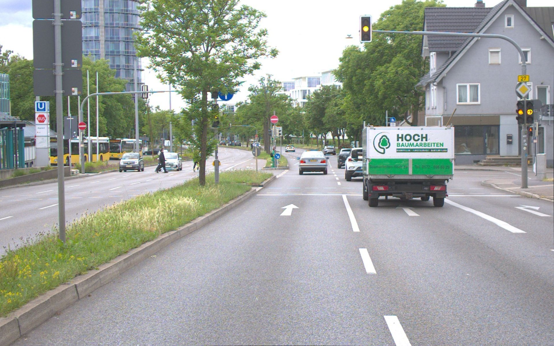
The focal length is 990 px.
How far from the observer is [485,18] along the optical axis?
7548 centimetres

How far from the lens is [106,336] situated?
818 cm

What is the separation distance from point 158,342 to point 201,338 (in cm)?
34

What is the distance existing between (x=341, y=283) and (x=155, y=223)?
5.41 meters

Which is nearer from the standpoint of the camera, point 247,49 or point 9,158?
point 247,49

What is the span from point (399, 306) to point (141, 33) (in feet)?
74.9

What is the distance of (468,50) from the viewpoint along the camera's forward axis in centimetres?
7378

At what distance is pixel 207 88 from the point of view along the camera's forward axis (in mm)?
29233

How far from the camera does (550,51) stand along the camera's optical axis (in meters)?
70.9

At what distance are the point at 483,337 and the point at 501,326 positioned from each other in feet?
2.04

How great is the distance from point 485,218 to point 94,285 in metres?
13.4

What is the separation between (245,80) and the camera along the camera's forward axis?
3154 centimetres

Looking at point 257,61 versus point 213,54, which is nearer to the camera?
point 213,54

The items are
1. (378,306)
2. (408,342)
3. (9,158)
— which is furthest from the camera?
(9,158)

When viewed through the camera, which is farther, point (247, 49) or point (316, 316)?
point (247, 49)

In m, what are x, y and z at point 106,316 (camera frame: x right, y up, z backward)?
(-1.55, -1.34, -9.08)

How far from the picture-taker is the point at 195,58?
2994 centimetres

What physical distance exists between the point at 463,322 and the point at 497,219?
42.8ft

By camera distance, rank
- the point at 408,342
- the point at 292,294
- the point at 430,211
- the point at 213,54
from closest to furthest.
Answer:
the point at 408,342, the point at 292,294, the point at 430,211, the point at 213,54

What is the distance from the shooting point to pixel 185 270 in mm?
12452

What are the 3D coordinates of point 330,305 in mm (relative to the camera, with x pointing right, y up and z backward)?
(547, -1338, -9779)

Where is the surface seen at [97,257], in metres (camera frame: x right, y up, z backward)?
(-2.14, -1.05, -11.89)

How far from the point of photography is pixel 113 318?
8.95m
